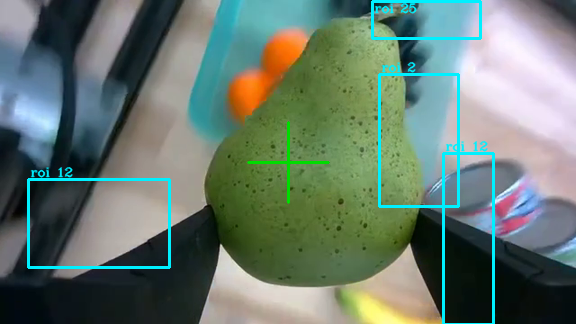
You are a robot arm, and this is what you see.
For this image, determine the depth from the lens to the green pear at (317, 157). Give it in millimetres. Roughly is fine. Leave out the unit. 85
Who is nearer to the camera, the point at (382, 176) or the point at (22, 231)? point at (382, 176)
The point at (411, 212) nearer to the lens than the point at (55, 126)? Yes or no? Yes
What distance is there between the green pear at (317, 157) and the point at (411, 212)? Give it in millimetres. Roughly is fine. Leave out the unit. 36
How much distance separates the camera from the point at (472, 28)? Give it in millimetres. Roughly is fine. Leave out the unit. 306
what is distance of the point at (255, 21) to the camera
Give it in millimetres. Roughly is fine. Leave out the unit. 260
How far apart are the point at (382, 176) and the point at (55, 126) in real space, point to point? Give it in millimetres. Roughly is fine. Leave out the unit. 229
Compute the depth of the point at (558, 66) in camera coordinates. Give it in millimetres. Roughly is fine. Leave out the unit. 331
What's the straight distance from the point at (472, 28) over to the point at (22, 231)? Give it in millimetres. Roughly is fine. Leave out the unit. 461
